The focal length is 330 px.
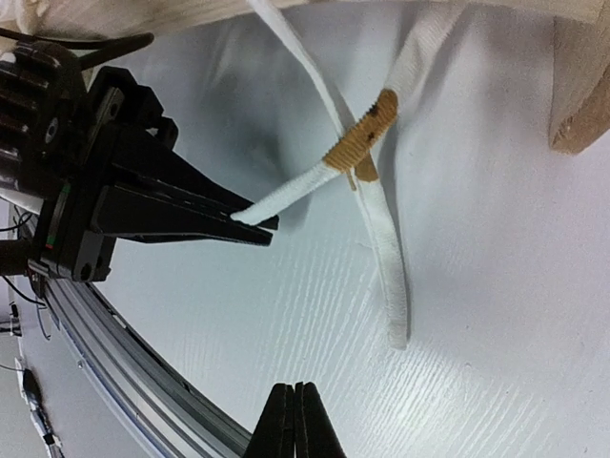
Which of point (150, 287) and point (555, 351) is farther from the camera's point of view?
point (150, 287)

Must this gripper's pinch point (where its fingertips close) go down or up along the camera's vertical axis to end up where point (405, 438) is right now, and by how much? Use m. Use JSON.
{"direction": "down", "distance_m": 0.055}

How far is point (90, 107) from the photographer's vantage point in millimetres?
118

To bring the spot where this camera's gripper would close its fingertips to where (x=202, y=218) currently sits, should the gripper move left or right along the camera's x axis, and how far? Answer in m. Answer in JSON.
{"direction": "left", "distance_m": 0.040}

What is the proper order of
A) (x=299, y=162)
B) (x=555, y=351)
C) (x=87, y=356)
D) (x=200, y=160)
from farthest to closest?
(x=87, y=356) > (x=200, y=160) > (x=299, y=162) > (x=555, y=351)

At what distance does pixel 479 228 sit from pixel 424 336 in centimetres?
5.4

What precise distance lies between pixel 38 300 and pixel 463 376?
0.613 m

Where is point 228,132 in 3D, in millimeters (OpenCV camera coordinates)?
(-44, -62, 199)

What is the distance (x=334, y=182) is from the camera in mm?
161

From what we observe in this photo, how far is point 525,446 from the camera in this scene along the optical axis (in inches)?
4.15

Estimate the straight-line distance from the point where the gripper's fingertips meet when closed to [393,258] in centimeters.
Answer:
7.8

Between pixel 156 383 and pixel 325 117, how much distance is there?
9.68 inches

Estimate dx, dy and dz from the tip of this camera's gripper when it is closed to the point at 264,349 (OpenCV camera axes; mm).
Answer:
(-19, 19, 92)

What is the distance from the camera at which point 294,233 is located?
173 mm

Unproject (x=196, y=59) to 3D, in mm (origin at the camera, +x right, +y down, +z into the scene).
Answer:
(-77, -129, 219)

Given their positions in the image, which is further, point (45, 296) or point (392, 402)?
point (45, 296)

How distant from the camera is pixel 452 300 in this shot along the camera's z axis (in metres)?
0.130

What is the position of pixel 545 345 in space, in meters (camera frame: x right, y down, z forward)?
(0.106, 0.049, 0.106)

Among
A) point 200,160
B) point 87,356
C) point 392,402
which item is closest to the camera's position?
point 392,402

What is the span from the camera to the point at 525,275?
113 millimetres

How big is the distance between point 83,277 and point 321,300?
0.380 feet

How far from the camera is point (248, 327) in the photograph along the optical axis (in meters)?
0.192

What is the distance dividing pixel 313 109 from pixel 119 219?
0.363ft

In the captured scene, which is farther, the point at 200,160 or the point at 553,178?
the point at 200,160

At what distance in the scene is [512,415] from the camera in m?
0.111

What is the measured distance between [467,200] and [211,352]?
7.25 inches

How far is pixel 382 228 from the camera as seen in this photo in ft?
0.483
